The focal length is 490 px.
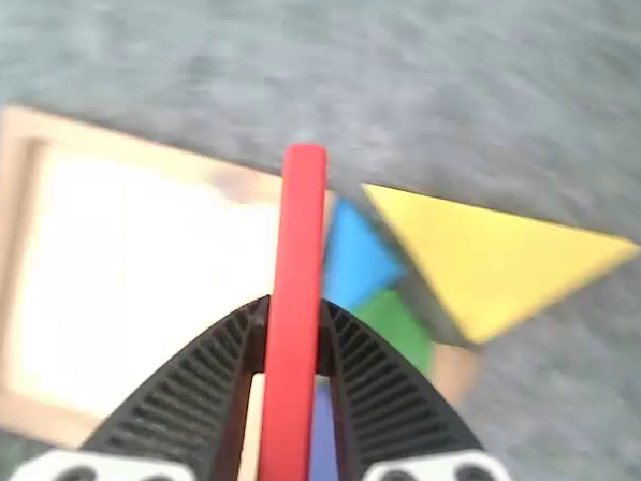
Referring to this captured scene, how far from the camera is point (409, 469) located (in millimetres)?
74

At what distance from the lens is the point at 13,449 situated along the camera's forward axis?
7.97 inches

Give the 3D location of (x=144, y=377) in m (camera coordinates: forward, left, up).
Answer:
(0.196, 0.071, -0.055)

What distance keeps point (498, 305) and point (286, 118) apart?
106mm

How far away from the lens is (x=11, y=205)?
18.4 centimetres

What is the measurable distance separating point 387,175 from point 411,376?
0.103 meters

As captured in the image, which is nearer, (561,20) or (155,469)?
(155,469)

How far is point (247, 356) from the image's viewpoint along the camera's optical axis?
0.106 metres

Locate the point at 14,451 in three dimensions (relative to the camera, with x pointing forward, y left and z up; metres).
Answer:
(0.203, 0.128, -0.088)

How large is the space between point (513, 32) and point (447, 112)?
37 mm

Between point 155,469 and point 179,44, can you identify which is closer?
point 155,469

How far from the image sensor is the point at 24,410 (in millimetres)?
192

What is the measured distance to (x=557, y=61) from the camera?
0.181 m

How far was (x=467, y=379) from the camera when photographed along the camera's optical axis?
7.68 inches

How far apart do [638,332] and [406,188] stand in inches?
4.12

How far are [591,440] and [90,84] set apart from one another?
24.1cm

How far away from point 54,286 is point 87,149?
5.6cm

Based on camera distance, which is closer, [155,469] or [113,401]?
[155,469]

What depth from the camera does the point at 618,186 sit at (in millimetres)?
185

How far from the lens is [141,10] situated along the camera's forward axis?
7.27 inches

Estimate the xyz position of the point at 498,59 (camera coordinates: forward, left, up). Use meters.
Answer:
(0.182, -0.066, 0.067)
